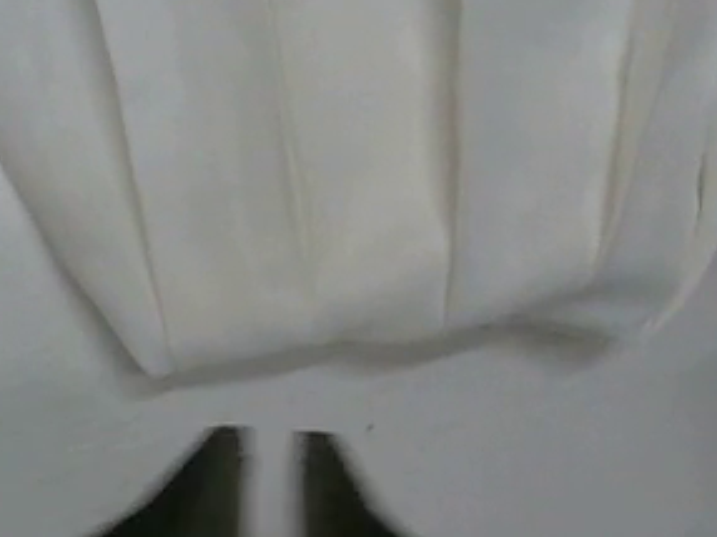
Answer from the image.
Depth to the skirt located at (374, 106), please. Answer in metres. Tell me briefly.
The range from the camera to the skirt located at (374, 106) is 0.297 m.

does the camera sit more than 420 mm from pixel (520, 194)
No

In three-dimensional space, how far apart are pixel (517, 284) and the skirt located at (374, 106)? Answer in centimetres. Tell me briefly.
Straight-line distance, pixel (517, 284) to the skirt located at (374, 106): 7.1 cm.

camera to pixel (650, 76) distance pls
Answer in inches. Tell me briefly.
The camera sees pixel (650, 76) at a depth of 12.8 in.

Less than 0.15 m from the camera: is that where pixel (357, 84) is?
No

